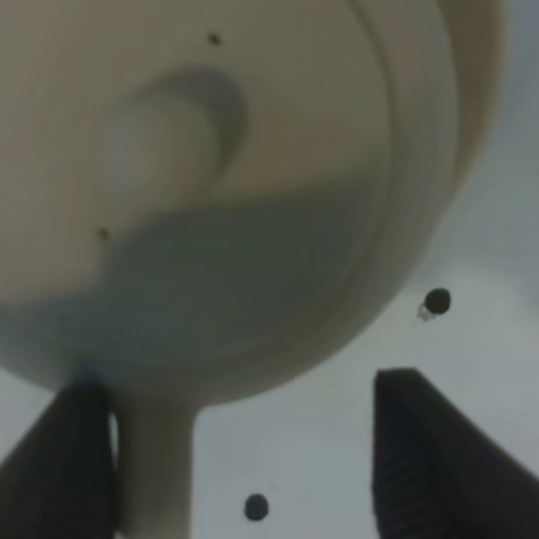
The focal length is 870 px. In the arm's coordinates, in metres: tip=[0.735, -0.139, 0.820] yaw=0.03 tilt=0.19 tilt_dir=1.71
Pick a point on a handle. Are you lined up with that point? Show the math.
Handle: at (157, 471)
Where the gripper would land: (214, 279)
Error right in the picture ~ -0.009 m
Error up in the picture ~ -0.007 m
Picture right, in the arm's axes = (cos(yaw), sin(yaw)) = (cos(0.03), sin(0.03)) = (1.000, 0.030)
Picture up, in the arm's axes = (-sin(yaw), cos(yaw)) = (-0.030, 1.000)
Move = error right * picture right + error up * picture up = -0.009 * (1.000, 0.030) + (-0.007) * (-0.030, 1.000) = (-0.009, -0.007) m
Goal = tip + move = (0.735, -0.139) + (-0.009, -0.007) = (0.726, -0.146) m
Length of the move = sqrt((-0.009)**2 + (-0.007)**2) = 0.011 m
Lined up (within 0.02 m)? 0.011 < 0.02, so yes
